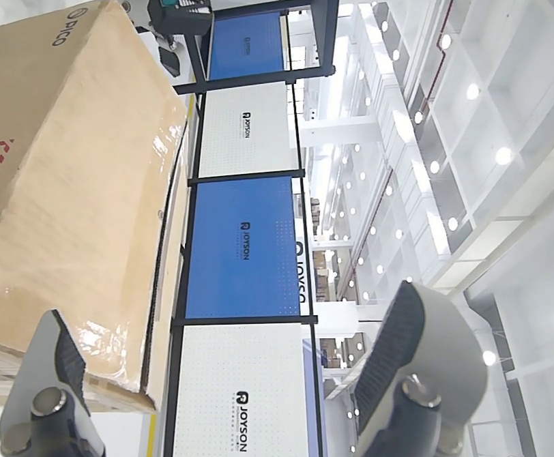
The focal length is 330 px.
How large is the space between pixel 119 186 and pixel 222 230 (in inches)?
106.32

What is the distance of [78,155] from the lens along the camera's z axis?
20.4 cm

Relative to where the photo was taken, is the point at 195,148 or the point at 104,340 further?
the point at 195,148

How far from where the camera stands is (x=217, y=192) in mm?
3111

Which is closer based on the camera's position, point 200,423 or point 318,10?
point 318,10

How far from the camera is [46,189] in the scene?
0.17 meters

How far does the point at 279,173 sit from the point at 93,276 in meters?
3.04

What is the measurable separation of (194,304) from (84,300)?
8.336 ft

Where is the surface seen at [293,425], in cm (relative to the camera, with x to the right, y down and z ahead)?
(9.5, 135.5, 209.7)

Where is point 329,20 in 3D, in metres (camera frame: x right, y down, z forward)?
(0.119, -0.490, 0.854)

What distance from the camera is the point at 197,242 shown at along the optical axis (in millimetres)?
2863

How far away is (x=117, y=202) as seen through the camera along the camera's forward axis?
9.47 inches

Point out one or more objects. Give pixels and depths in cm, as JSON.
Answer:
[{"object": "box", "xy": [18, 199], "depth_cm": 15.2}]

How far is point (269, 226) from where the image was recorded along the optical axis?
9.565 feet

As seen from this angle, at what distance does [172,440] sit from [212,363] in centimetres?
58.0

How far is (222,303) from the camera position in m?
2.59

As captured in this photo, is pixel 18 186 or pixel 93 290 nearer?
pixel 18 186

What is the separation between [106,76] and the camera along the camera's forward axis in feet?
0.81
